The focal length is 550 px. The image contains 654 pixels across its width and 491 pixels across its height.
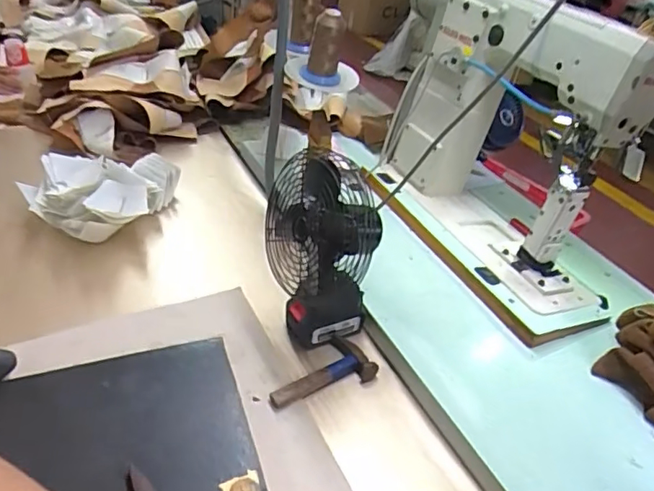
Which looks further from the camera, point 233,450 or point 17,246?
point 17,246

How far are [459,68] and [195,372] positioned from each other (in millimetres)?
703

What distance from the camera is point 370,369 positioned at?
0.813 m

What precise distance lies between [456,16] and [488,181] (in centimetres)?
38.8

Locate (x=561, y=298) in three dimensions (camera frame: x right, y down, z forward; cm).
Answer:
(40.1, 9.0, 94.9)

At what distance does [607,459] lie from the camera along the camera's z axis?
719 millimetres

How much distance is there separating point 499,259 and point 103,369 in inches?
26.74

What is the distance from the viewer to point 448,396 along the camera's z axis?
0.802 m

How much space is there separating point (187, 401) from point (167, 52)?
36.11 inches

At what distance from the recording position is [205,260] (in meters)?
1.063

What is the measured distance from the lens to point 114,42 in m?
1.537

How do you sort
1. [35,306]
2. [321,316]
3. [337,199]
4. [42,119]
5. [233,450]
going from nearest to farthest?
[233,450]
[337,199]
[321,316]
[35,306]
[42,119]

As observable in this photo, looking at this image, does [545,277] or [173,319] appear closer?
[173,319]

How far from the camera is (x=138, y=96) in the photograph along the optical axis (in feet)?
4.165

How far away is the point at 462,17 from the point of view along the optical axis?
1.039m

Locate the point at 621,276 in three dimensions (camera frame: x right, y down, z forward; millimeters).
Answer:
(553, 58, 1042)

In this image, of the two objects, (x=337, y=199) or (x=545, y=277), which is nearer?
(x=337, y=199)

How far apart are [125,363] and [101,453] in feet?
0.431

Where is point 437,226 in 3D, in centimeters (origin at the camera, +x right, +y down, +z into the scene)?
(20.8, -3.7, 104.5)

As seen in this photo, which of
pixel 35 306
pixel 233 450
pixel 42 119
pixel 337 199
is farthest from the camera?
pixel 42 119

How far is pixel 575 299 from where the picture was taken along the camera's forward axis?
37.37 inches

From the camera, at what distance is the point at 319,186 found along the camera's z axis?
0.745 meters

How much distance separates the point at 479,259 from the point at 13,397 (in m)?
0.762
